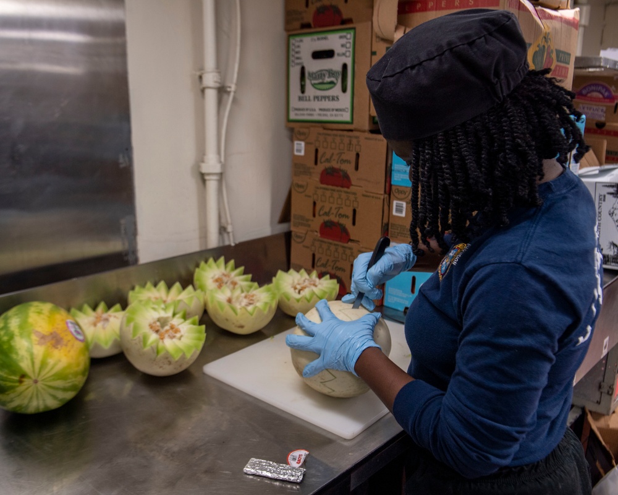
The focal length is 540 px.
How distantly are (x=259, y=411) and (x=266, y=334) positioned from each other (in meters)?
0.46

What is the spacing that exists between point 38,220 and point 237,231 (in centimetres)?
82

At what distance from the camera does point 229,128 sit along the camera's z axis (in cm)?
215

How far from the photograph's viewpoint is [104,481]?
1.04m

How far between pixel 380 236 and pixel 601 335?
0.85 metres

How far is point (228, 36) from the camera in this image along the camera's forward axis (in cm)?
207

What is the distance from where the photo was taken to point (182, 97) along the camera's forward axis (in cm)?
197

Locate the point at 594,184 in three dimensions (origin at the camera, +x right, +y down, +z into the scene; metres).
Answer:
(1.06, -0.23, 2.00)

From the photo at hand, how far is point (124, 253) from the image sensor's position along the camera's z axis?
1.89 meters

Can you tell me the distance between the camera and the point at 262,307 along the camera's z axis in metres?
1.66

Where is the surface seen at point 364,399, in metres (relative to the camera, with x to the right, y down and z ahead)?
(0.14, 0.38, 1.33)

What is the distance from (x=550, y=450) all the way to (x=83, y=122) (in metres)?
1.56

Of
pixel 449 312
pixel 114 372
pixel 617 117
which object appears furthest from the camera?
pixel 617 117

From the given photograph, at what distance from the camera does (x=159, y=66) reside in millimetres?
1880

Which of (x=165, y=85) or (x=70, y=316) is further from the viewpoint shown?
(x=165, y=85)

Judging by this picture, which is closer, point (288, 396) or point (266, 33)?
point (288, 396)

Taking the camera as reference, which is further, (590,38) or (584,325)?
(590,38)

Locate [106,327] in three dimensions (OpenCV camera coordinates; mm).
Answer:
(-573, 225, 1523)

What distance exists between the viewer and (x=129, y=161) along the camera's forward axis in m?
1.84

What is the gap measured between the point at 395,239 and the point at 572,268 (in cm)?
115

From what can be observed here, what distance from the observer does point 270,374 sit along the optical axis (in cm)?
145

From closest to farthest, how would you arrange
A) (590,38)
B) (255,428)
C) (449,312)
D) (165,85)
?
(449,312), (255,428), (165,85), (590,38)

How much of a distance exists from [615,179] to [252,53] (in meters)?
1.47
